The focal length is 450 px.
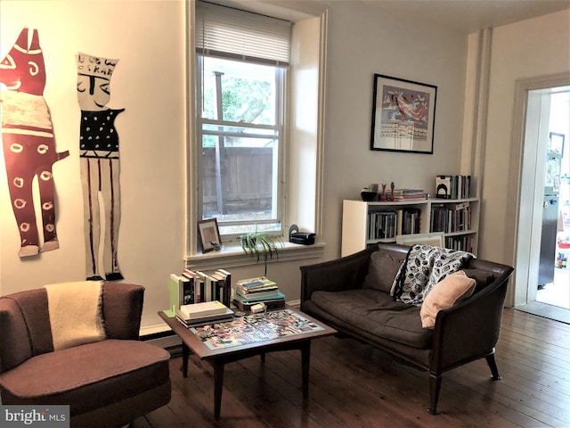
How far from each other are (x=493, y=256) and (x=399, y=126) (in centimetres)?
167

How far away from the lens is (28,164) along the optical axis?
102 inches

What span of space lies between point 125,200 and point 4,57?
1.03 metres

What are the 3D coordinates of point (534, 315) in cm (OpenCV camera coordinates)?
(234, 95, 417)

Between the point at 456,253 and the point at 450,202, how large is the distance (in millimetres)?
1634

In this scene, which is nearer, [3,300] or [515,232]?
[3,300]

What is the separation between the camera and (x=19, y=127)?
8.30 feet

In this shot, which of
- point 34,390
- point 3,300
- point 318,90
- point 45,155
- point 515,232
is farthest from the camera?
point 515,232

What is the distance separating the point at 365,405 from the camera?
98.0 inches

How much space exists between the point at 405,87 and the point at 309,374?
278 centimetres

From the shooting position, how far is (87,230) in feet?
9.22

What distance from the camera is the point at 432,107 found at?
444 centimetres

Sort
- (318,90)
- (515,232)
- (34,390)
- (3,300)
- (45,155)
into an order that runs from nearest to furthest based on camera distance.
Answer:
(34,390), (3,300), (45,155), (318,90), (515,232)

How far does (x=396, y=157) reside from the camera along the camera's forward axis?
4.27 meters

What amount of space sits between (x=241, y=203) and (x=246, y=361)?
130 cm

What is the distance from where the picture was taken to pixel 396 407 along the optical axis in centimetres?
247

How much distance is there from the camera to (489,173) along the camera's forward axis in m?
4.55

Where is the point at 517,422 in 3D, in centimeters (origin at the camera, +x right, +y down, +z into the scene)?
(123, 110, 235)

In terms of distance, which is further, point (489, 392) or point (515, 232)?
point (515, 232)

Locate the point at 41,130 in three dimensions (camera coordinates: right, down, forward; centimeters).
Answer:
(-142, -49, 260)

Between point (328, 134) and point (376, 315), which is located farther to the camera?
point (328, 134)

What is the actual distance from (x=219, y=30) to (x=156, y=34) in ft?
1.97

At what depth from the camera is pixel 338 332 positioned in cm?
288
